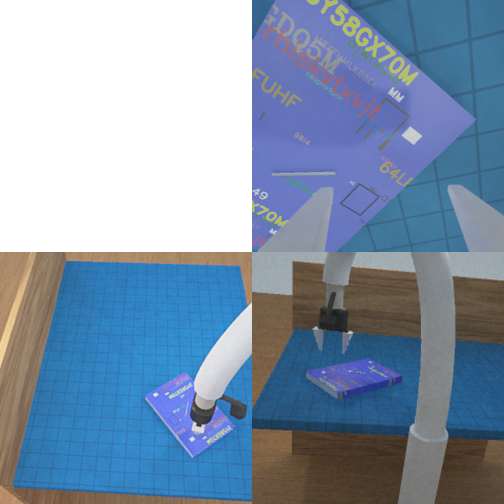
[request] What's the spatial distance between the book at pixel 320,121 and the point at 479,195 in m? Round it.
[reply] 0.18 meters or so.
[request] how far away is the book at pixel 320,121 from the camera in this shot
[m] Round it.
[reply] 0.18 meters.
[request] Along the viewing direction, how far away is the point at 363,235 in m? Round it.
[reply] Depth: 0.26 meters.
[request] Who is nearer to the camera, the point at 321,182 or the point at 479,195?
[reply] It looks like the point at 321,182 is nearer.
